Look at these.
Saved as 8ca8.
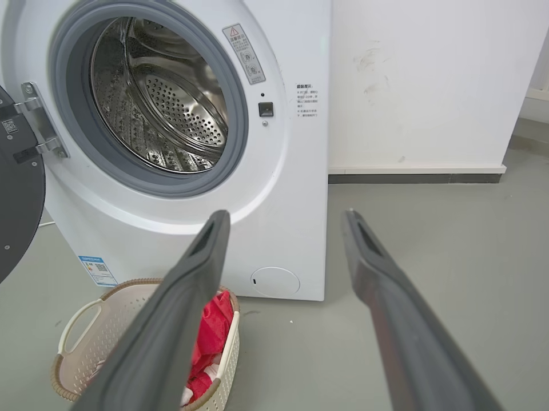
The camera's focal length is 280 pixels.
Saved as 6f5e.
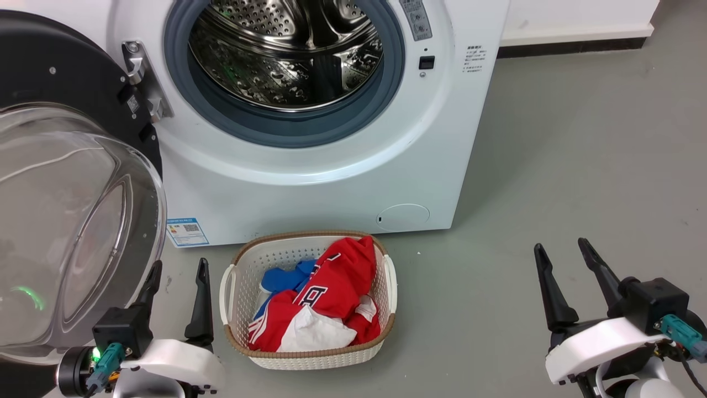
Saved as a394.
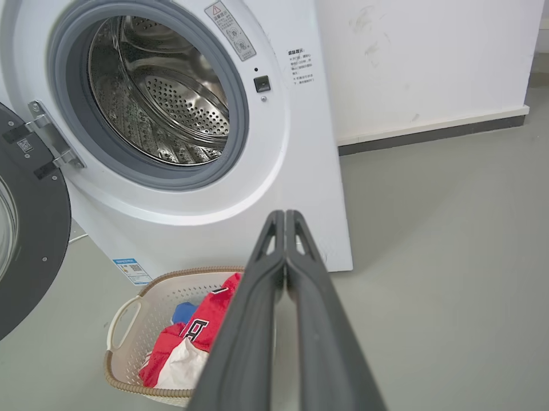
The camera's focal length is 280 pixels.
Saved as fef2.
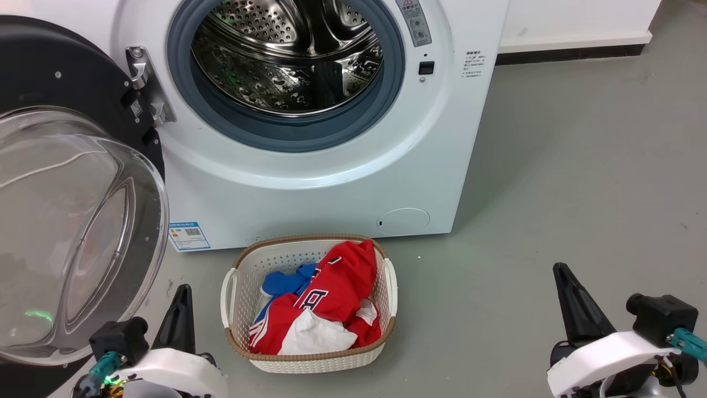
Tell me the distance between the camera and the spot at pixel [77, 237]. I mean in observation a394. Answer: 116.3 centimeters
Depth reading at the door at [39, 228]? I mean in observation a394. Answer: 50.8 centimeters
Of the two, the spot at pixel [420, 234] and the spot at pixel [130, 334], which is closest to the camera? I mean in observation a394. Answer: the spot at pixel [130, 334]
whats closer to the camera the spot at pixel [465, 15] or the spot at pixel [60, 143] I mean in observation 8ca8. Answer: the spot at pixel [60, 143]
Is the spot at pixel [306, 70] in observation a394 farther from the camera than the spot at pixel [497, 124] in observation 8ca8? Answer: nope
